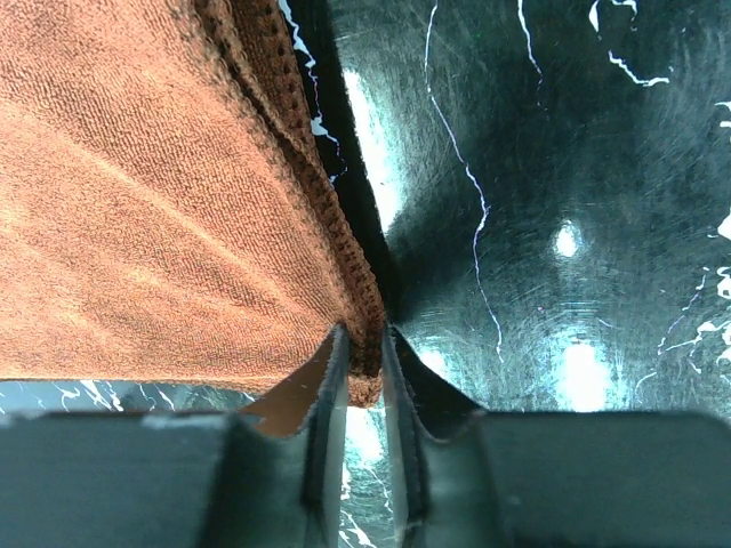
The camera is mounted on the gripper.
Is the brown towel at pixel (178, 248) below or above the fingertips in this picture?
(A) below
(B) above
B
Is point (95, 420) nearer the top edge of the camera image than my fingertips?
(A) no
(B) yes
A
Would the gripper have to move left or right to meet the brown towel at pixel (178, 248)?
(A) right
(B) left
B
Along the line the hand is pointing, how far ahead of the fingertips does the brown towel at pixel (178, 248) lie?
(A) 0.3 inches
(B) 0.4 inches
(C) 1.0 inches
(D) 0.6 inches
C
